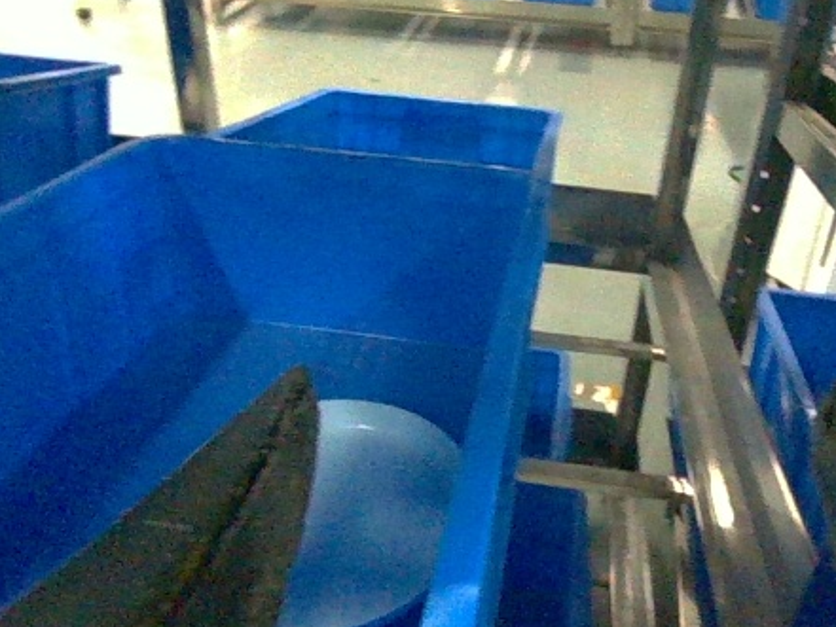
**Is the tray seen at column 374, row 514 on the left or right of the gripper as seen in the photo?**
Left, no doubt.

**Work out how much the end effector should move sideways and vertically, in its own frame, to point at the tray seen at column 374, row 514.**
Shift 8.6cm to the left and 31.7cm down.

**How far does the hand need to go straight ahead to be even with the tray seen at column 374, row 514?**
About 23.6cm.

